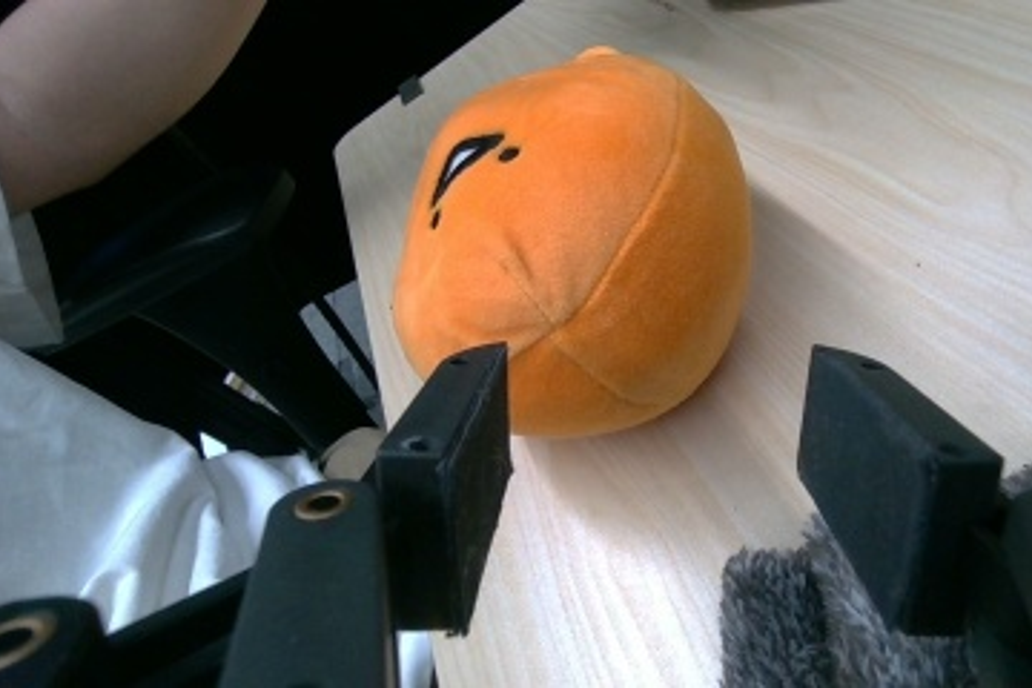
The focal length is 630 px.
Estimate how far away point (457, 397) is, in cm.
8.4
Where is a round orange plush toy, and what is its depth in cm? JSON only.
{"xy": [591, 227], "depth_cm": 15.3}
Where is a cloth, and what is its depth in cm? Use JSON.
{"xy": [849, 614], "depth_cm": 12.1}
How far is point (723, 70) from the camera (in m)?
0.33
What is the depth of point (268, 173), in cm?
42.6
